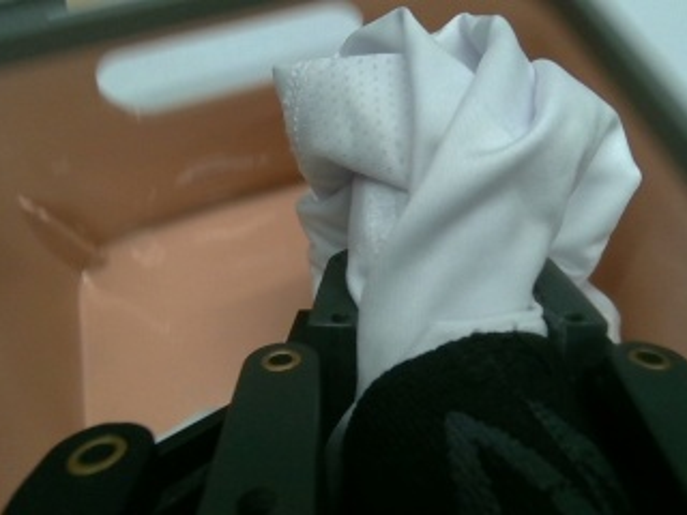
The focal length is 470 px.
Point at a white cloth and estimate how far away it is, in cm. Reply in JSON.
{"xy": [466, 166], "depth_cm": 8.0}
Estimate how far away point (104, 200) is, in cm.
16.8
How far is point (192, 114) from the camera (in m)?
0.157
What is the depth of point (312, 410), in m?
0.062
